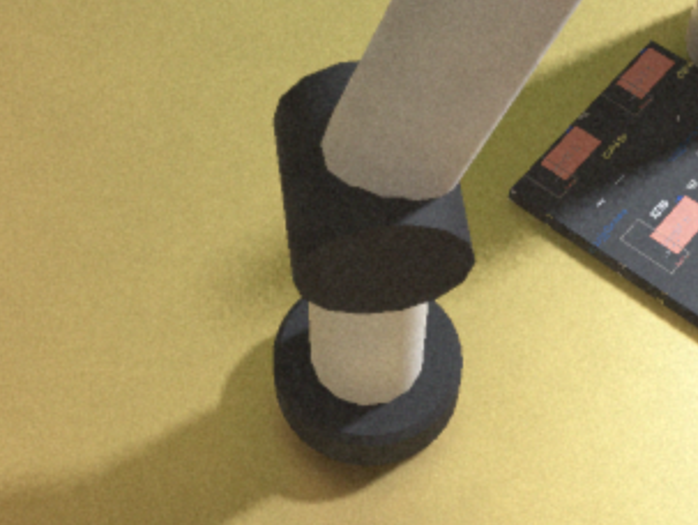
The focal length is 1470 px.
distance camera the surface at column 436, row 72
approximately 0.521 metres

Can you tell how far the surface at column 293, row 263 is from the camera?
approximately 0.604 metres

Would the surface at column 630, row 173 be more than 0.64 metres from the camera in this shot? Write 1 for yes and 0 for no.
1

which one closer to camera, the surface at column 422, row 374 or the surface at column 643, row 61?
the surface at column 422, row 374

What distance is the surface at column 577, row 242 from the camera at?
approximately 0.839 metres

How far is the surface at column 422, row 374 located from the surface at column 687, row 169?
approximately 0.209 metres

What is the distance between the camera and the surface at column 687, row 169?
approximately 0.854 metres

